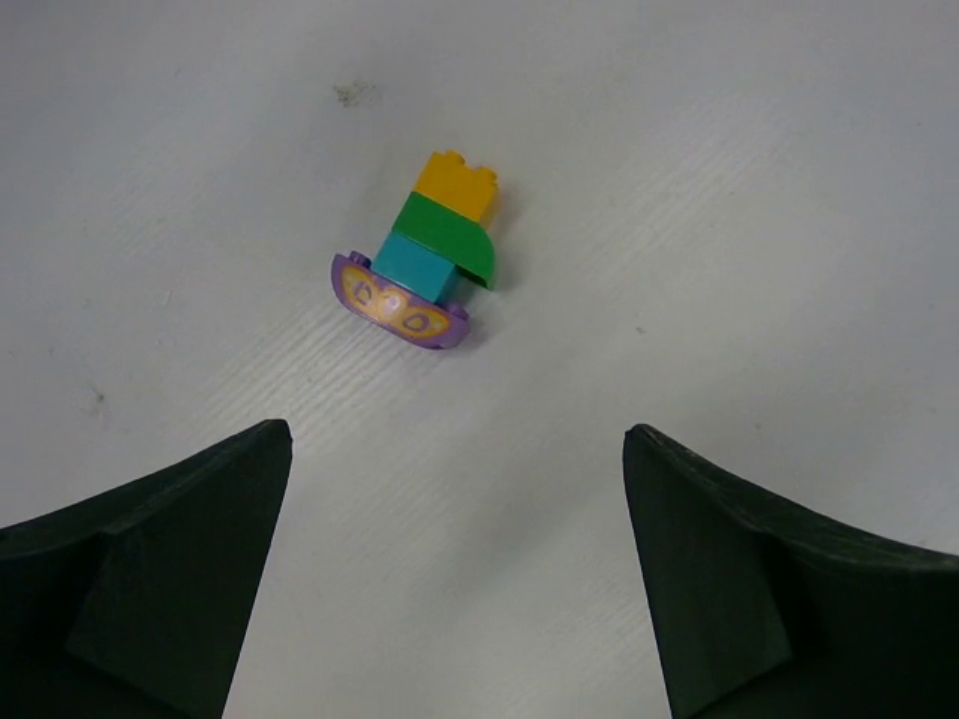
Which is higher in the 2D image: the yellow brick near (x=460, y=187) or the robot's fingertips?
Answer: the yellow brick near (x=460, y=187)
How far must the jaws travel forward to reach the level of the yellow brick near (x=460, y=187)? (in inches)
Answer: 5.2 inches
